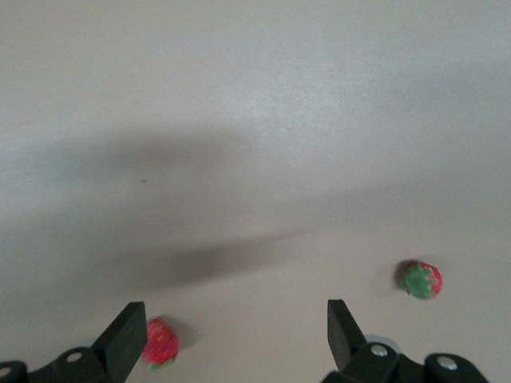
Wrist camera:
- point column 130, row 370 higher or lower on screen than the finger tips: lower
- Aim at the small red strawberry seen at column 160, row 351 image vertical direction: down
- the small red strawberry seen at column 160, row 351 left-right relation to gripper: left
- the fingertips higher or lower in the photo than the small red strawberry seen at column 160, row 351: higher
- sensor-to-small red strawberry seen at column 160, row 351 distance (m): 0.247
